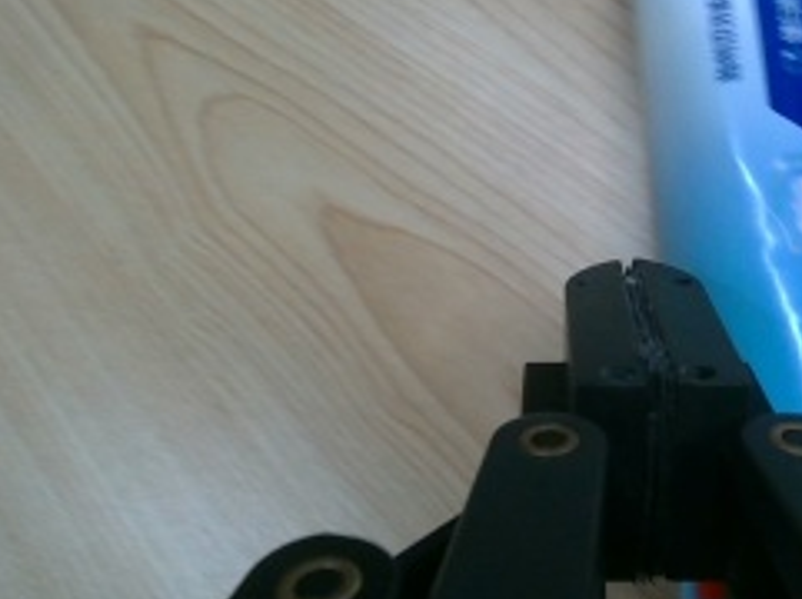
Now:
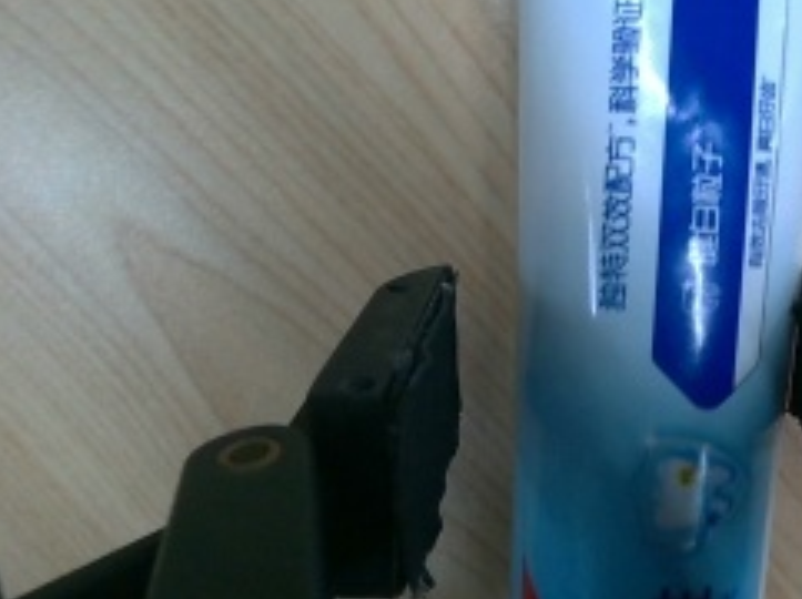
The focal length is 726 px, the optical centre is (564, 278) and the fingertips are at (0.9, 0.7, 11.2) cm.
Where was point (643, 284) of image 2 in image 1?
[752, 59]
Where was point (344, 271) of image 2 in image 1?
[504, 209]
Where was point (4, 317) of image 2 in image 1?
[230, 300]
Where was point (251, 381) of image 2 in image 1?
[428, 316]
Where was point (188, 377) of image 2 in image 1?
[376, 324]
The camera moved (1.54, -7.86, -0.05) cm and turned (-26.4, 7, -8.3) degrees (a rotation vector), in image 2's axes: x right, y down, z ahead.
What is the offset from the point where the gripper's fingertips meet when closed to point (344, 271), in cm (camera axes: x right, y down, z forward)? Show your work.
In image 1: (504, 209)
Lens distortion: small
Without the rotation = (504, 209) rotated by (26.4, -7, 8.3) degrees = (434, -195)
Shift in y = -195 - 271 = -466 px
Pixels from centre = -195 - 278 = -473 px
Depth = (focal length * move down - pixels from centre * move ahead) / shift = (726 * (-7.86) - (-473) * (-0.05)) / (-466) = (-5706.36 - 23.65) / (-466) = -5730.01 / (-466) = 12.3 cm
Right of the camera = (x - centre x) * depth / focal length = (344 - 564) * 12.3 / 726 = -3.7 cm
Down from the camera = (y - centre y) * depth / focal length = (271 - 278) * 12.3 / 726 = -0.1 cm
From the fingertips = (right, down, depth) - fingertips = (-3.7, -0.1, 12.3) - (0.9, 0.7, 11.2) = (-4.6, -0.8, 1.1) cm
Between the fingers? maybe
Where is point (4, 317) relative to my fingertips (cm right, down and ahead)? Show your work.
In image 1: (230, 300)
Lens distortion: small
Without the rotation = (230, 300) rotated by (26.4, -7, 8.3) degrees = (92, -136)
Shift in y = -136 - 317 = -453 px
Pixels from centre = -136 - 278 = -414 px
Depth = (focal length * move down - pixels from centre * move ahead) / shift = (726 * (-7.86) - (-414) * (-0.05)) / (-453) = (-5706.36 - 20.7) / (-453) = -5727.06 / (-453) = 12.6 cm
Right of the camera = (x - centre x) * depth / focal length = (4 - 564) * 12.6 / 726 = -9.7 cm
Down from the camera = (y - centre y) * depth / focal length = (317 - 278) * 12.6 / 726 = 0.7 cm
From the fingertips = (right, down, depth) - fingertips = (-9.7, 0.7, 12.6) - (0.9, 0.7, 11.2) = (-10.6, 0.0, 1.4) cm
Between the fingers? no
